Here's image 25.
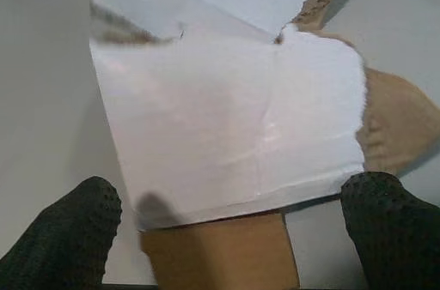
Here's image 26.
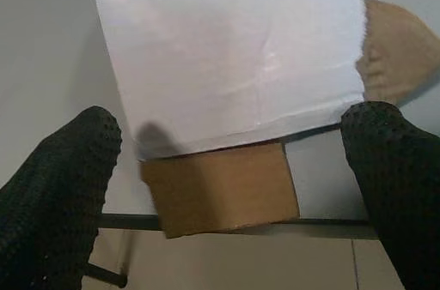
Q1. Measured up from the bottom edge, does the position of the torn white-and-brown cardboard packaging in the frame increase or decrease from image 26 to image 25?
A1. decrease

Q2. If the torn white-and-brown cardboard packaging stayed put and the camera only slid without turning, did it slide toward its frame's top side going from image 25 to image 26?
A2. no

